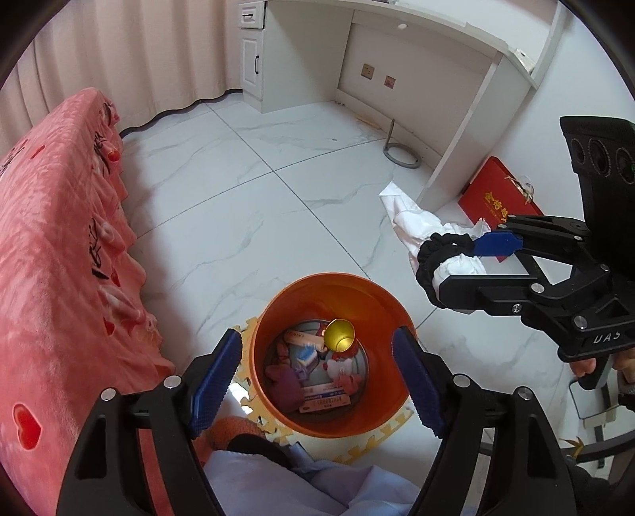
Prompt: Tell me the distance between the camera and point column 381, row 183.
Response: 38.0 inches

Prompt: What distance separates point column 205, row 314 from the camera?
Response: 24.6 inches

Prompt: Is the separation between point column 377, row 241 and the camera under 61 inches?
Response: yes

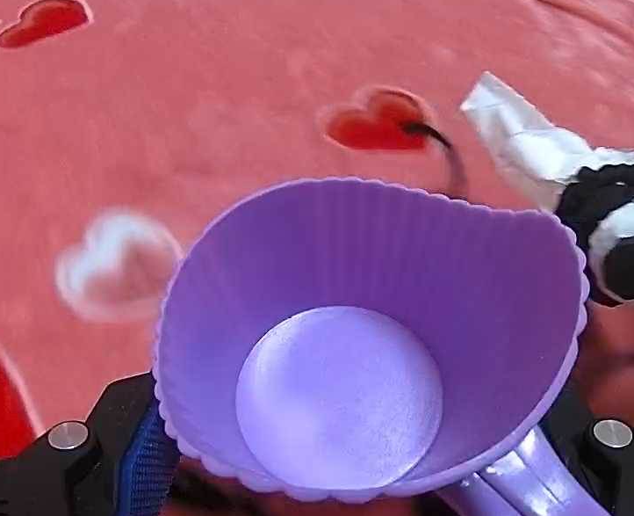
Prompt: Tell me the distance between the camera and point column 485, row 393.
Response: 4.2 inches

Prompt: What distance separates point column 601, row 25 from the camera?
Response: 12.4 inches

Prompt: Is the separation between point column 282, row 365 and the camera under 9 inches?
Response: yes

